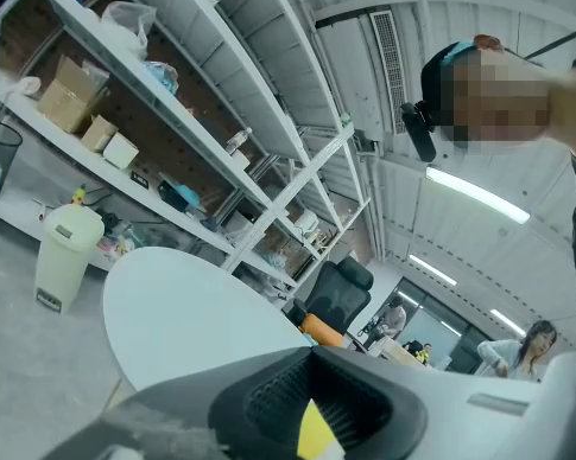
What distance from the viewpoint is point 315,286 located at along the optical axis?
132.4cm

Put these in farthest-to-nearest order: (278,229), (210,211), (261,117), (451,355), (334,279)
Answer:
1. (451,355)
2. (278,229)
3. (210,211)
4. (334,279)
5. (261,117)

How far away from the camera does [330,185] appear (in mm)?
2278

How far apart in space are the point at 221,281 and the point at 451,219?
127.39 inches

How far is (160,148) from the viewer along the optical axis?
117.4 cm

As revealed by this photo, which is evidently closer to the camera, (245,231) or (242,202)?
(245,231)

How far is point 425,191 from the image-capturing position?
89.39 inches

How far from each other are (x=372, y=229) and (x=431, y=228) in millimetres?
1314

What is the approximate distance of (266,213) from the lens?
1269 mm

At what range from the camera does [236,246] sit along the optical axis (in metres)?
1.23

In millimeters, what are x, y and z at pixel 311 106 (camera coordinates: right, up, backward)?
(176, 1025, -1341)

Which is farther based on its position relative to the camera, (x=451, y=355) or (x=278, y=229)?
(x=451, y=355)

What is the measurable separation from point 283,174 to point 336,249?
1.32 meters

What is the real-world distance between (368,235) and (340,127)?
3441 mm

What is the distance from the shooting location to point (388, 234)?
404.0 centimetres

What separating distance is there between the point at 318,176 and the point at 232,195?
113.0 cm

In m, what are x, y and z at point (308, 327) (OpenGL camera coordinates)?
(0.134, -0.680, -1.122)

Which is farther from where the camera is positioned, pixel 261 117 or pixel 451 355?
pixel 451 355

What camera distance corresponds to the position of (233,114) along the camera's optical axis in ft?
4.37

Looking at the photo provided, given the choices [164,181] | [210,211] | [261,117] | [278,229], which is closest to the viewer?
[164,181]

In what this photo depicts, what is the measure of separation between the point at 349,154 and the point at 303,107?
0.58 meters

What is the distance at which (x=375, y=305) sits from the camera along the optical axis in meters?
4.50

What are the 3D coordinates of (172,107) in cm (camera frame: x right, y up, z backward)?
(-51.4, 55.8, -67.0)
